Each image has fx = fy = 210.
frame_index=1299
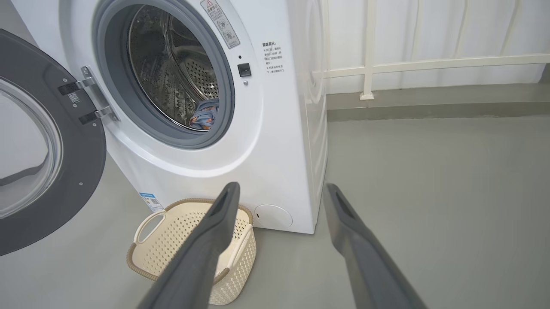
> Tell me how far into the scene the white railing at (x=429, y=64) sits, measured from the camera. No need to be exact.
about 93 cm
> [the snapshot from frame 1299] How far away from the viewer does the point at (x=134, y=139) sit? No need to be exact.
about 56 cm
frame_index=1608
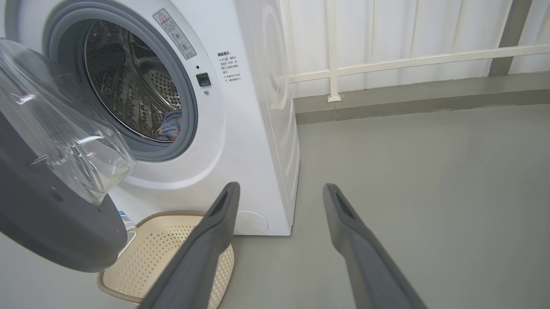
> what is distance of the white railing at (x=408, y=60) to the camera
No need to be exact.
about 99 cm
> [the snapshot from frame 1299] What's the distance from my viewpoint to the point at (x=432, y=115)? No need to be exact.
about 94 cm
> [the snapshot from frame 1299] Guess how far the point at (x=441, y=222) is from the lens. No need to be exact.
about 52 cm
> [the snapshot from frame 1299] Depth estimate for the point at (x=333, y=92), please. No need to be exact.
about 115 cm
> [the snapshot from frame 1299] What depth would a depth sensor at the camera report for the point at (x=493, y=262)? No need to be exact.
about 42 cm
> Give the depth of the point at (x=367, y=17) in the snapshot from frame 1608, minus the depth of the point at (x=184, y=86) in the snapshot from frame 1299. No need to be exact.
21 cm
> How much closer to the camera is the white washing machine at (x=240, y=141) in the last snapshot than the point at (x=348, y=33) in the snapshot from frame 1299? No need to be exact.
55 cm
